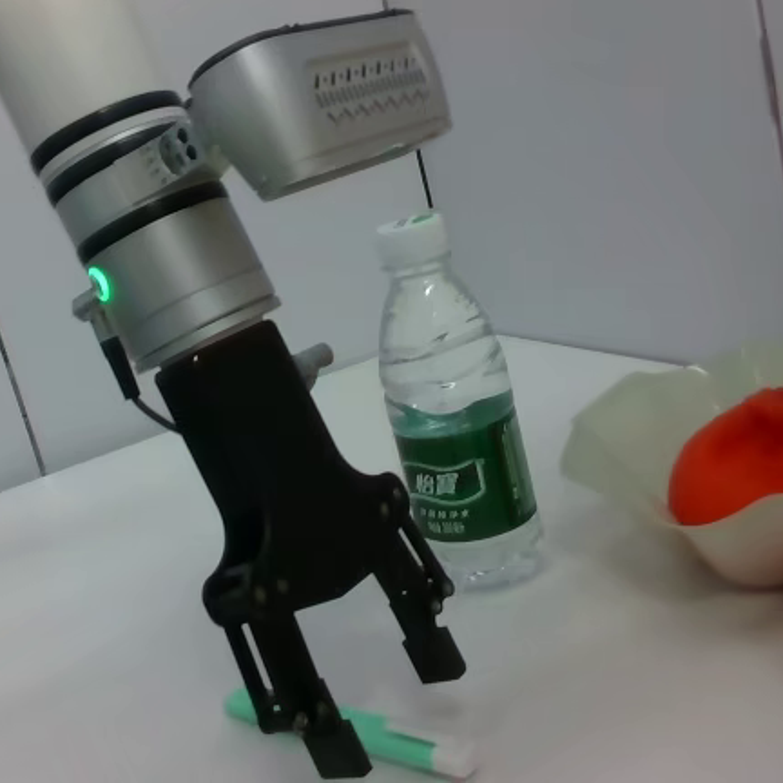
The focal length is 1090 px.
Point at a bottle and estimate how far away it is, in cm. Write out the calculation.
Position in the image: (454, 412)
Endpoints: (409, 218), (491, 588)
Apparent size = √((491 − 409)² + (588 − 218)²) = 379 px
Real size ≈ 18.0 cm
Depth = focal length × real size / apparent size = 1090 × 18.0 / 379 = 51.8 cm
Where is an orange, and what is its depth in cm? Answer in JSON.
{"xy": [753, 450], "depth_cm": 46.7}
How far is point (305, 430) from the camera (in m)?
0.364
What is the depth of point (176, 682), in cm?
52.0
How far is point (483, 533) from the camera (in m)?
0.514
